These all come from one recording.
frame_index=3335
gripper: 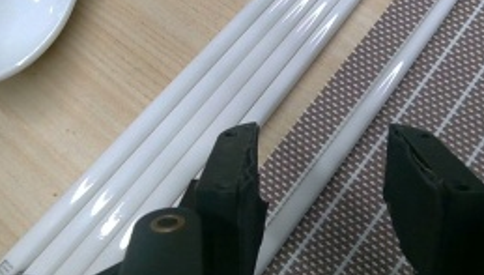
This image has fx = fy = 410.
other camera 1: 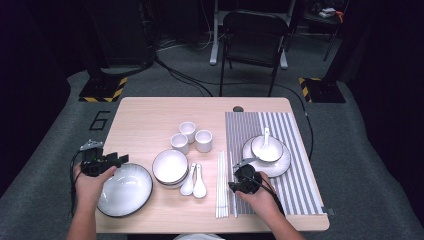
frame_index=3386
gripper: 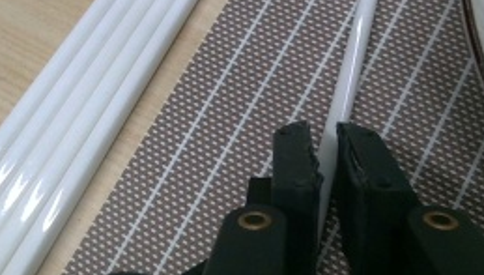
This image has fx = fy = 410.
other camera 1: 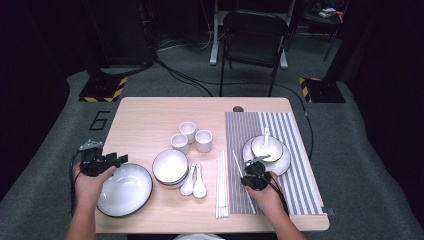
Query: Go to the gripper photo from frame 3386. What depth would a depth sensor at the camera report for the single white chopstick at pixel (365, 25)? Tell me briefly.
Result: The single white chopstick at pixel (365, 25) lies at roughly 4.7 inches from the camera.
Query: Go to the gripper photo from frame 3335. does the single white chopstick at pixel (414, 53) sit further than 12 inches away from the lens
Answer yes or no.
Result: No
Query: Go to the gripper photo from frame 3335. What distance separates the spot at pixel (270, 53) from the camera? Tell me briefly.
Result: The z-distance from the camera to the spot at pixel (270, 53) is 5.3 inches.
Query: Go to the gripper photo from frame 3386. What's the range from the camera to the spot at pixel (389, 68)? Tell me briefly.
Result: Relative to the camera, the spot at pixel (389, 68) sits at a depth of 4.5 inches.
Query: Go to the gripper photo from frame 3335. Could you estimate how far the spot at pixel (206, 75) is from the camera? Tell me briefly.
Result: The spot at pixel (206, 75) is at a depth of 5.4 inches.
